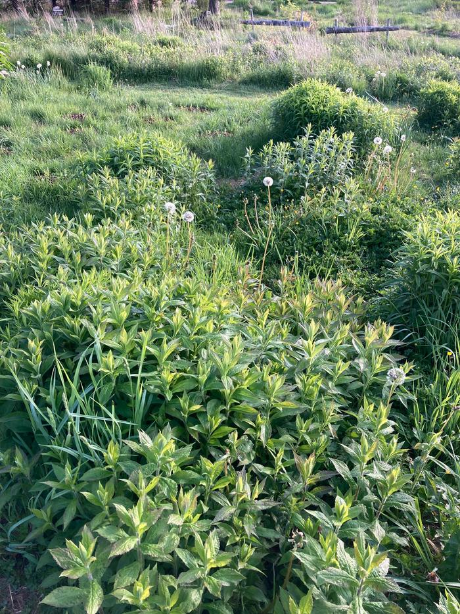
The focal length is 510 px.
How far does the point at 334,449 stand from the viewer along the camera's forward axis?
2.32m

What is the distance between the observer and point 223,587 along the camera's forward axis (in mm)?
1768

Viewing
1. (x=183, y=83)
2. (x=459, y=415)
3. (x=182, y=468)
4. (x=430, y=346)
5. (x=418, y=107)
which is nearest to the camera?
(x=182, y=468)

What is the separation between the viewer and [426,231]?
11.3 feet

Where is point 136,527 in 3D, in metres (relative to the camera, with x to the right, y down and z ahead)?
(-0.31, 0.72, 1.65)

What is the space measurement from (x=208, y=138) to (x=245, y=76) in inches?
159

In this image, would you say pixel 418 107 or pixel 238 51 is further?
pixel 238 51

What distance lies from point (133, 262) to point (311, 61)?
7.80 meters

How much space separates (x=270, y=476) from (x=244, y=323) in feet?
2.98

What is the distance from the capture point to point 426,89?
741 cm

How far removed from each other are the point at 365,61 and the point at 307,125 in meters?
4.92

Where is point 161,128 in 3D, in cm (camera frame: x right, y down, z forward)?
(-93, -244, 692)

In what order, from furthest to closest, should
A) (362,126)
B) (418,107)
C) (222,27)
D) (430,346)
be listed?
(222,27) > (418,107) > (362,126) > (430,346)

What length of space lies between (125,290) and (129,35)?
10.9 meters

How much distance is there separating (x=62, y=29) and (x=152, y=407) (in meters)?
12.1

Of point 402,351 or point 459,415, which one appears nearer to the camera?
point 459,415

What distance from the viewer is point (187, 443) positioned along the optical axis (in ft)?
7.52

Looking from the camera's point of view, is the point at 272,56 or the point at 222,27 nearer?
the point at 272,56

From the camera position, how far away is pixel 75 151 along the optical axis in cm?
579

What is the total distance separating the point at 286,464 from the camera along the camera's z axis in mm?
2115

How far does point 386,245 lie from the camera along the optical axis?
4430mm

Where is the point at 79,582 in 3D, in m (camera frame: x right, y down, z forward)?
(-0.49, 0.91, 1.67)

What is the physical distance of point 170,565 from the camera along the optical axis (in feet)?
6.26
